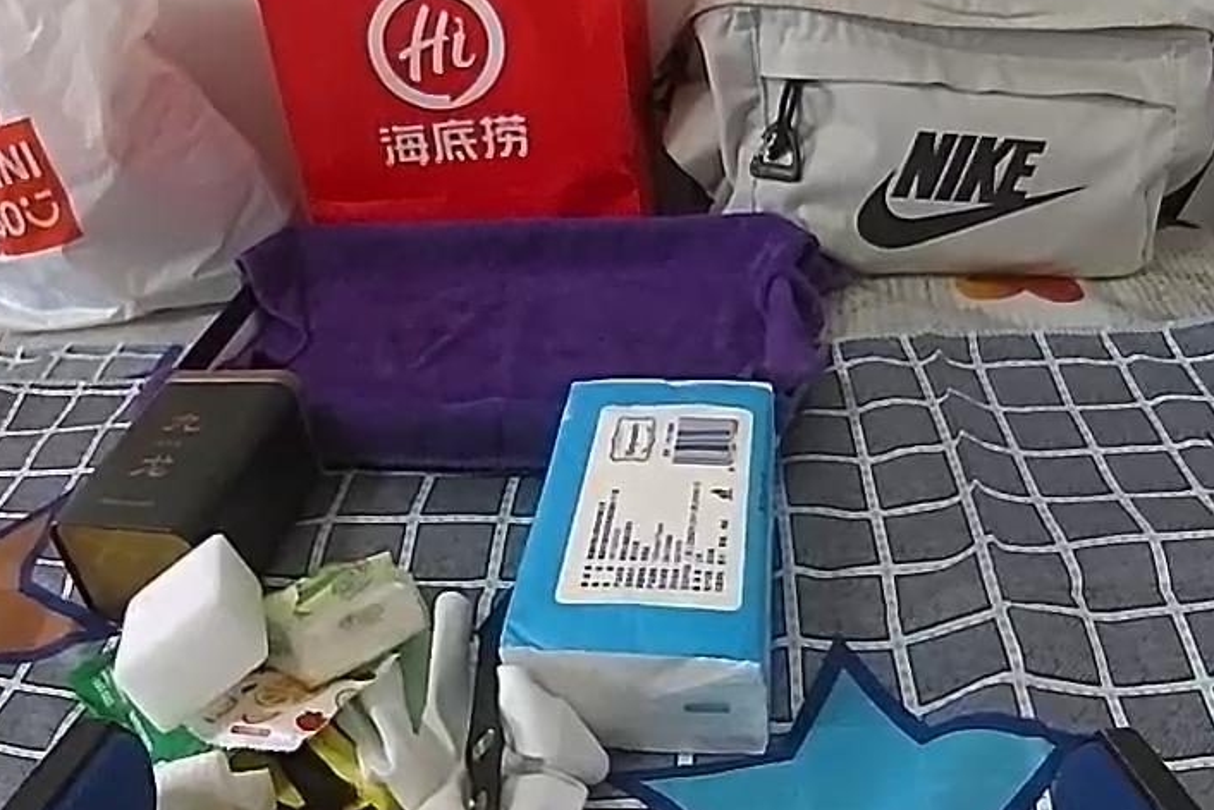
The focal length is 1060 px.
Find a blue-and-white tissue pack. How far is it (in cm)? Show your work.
Pixel: (647, 571)
Opposite edges: (522, 561), (773, 569)
Apparent size = sqrt((773 - 522)^2 + (569 - 561)^2) = 251 px
Physical size: about 9.0 cm
Distance = focal length * physical size / apparent size = 1060 * 9.0 / 251 = 38.0 cm
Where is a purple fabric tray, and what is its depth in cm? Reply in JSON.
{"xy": [435, 346], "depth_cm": 61.3}
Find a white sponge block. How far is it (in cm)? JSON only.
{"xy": [188, 633], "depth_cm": 33.8}
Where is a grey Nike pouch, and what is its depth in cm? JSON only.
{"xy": [932, 128], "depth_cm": 59.2}
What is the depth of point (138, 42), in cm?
58.4
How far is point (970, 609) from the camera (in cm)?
40.5
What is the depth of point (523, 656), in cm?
35.3
